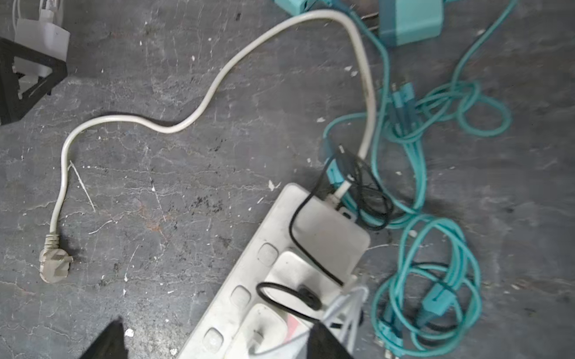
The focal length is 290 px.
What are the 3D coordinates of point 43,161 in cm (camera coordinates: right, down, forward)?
(-29.8, -2.0, 30.3)

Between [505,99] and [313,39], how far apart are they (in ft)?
0.55

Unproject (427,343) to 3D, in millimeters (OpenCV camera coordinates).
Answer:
(107, 123, 275)

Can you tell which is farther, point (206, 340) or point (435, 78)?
point (435, 78)

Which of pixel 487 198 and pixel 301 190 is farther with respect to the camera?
pixel 487 198

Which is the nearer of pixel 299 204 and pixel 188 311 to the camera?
pixel 299 204

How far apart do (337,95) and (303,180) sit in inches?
3.33

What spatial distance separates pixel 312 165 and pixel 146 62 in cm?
21.8

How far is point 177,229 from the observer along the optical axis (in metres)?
0.29

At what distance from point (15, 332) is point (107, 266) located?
14.0cm

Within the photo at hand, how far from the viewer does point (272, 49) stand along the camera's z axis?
1.009 feet

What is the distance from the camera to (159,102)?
0.30m

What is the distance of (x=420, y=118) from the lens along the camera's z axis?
11.53 inches

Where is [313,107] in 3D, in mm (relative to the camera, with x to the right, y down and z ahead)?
(22, -66, 299)

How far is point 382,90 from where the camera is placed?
0.907 ft

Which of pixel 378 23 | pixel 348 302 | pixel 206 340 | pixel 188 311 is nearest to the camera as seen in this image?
pixel 348 302

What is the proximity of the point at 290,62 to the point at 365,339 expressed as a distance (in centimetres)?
24.9

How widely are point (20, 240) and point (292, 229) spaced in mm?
325

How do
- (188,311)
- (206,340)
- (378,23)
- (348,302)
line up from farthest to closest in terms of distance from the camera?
(378,23) → (188,311) → (206,340) → (348,302)

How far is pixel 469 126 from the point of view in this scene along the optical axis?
290 millimetres

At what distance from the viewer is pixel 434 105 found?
0.29 m

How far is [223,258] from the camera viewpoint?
287 mm

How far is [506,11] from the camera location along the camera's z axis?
29.7cm
